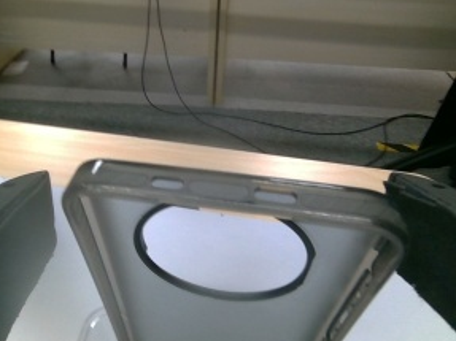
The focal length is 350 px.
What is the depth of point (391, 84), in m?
1.670
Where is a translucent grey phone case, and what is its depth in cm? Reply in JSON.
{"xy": [255, 316], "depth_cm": 12.4}
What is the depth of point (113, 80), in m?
1.779
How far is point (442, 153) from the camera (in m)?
1.047
